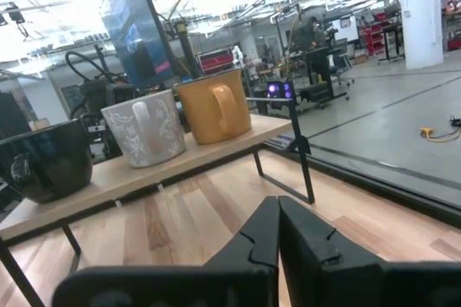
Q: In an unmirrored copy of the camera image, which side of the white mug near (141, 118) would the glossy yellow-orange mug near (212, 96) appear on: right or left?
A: Right.
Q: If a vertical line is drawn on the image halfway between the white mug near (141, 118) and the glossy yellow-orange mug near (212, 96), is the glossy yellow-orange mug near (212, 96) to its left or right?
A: Right.
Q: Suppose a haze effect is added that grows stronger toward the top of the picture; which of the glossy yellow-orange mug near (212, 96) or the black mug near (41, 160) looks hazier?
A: The glossy yellow-orange mug.
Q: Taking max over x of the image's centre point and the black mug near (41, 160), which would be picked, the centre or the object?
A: The centre.
